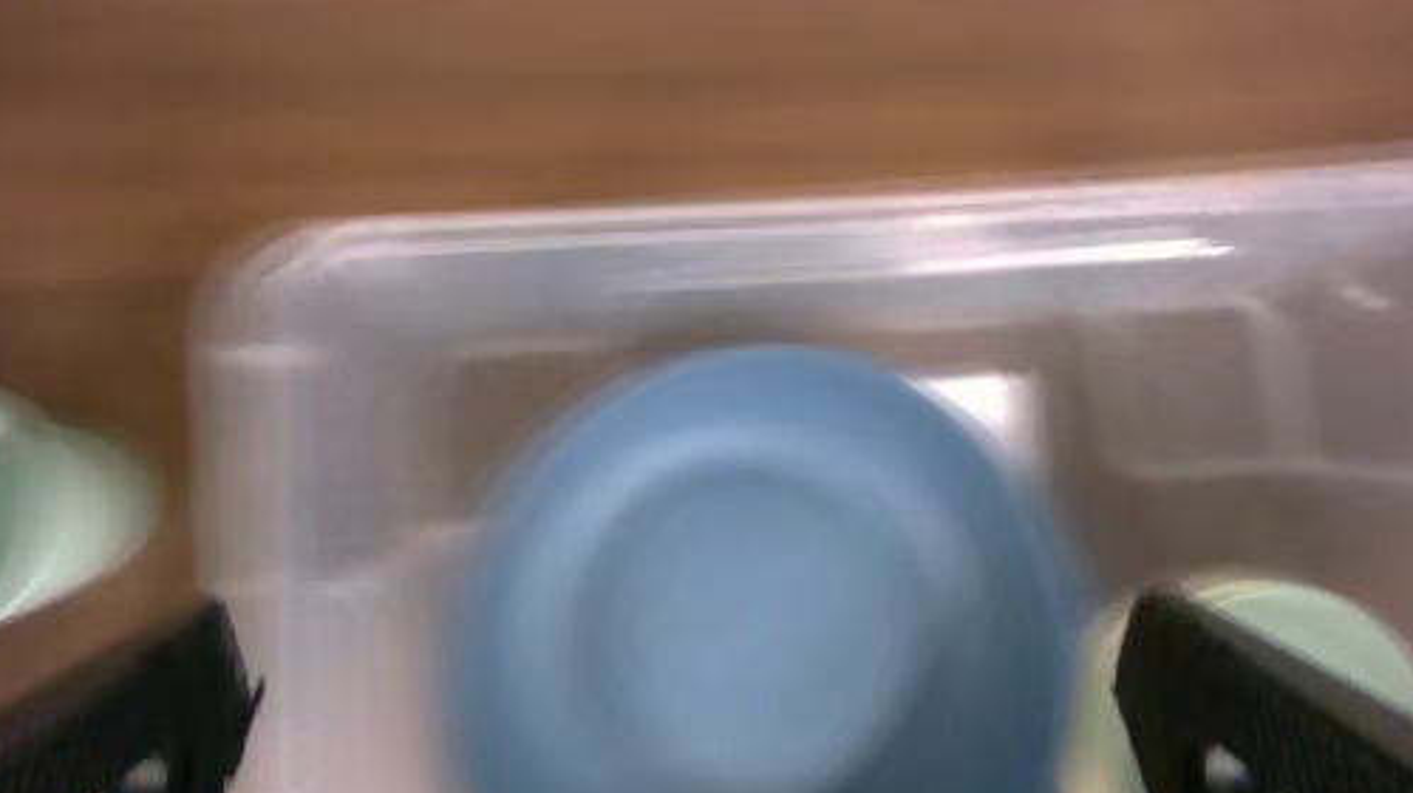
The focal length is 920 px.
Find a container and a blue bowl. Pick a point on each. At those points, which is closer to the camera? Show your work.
Container: at (1272, 349), depth ≈ 38.5 cm
Blue bowl: at (768, 613), depth ≈ 33.0 cm
Compare the depths: 33.0 < 38.5
Closer: blue bowl
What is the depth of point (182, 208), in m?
0.370
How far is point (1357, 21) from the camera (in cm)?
41.2
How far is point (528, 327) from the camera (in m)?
0.332
